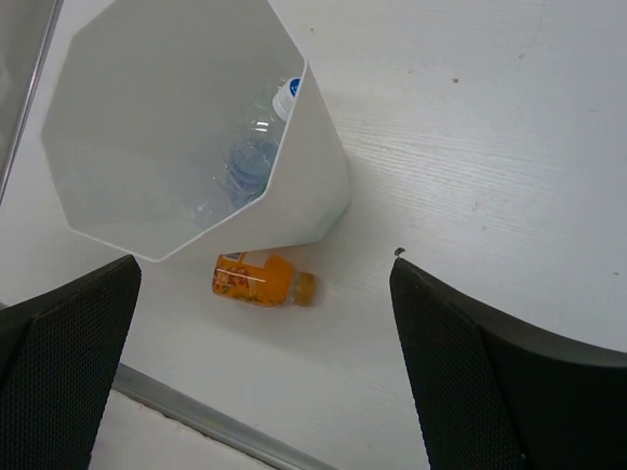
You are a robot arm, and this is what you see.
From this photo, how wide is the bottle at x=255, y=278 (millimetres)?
61 millimetres.

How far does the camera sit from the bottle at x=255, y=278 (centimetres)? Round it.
49 centimetres.

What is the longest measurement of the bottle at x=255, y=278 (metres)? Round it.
0.12 metres.

